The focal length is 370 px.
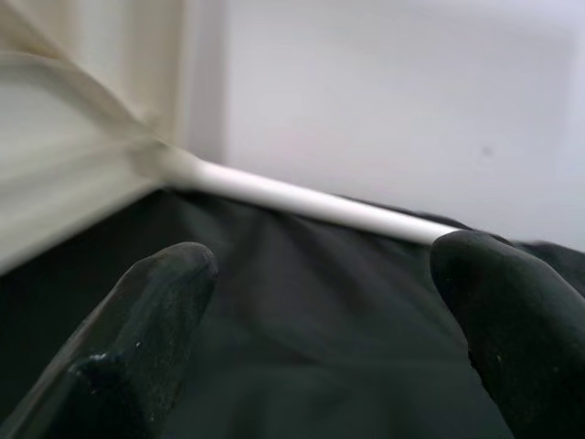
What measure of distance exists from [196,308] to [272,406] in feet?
0.370

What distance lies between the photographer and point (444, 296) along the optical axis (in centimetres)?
9.7

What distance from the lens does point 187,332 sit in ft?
0.270

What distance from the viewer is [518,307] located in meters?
0.068

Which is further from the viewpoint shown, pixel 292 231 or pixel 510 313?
pixel 292 231

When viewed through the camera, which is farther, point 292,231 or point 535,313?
point 292,231

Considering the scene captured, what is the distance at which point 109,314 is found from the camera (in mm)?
64

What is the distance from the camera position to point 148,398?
6.5 centimetres

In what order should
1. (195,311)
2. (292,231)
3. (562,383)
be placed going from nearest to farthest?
(562,383) < (195,311) < (292,231)

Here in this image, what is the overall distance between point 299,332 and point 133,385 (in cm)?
18.1

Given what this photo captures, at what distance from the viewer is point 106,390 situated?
0.058 meters

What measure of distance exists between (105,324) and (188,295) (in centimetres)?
2.0

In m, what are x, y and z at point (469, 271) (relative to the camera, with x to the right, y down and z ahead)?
(0.040, 0.013, 0.084)

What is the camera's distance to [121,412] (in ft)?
0.200

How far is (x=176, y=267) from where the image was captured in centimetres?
7.9

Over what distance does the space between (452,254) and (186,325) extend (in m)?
0.065

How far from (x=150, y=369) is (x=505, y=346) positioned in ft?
0.218

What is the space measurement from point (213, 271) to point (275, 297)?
0.555 feet

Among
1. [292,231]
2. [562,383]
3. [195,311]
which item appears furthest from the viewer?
[292,231]

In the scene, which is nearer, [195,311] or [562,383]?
[562,383]

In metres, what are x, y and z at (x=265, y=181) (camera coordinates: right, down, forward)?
(-0.029, -0.036, 0.398)

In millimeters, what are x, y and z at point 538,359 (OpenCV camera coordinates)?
(42, 25, 63)

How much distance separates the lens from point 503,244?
82 mm
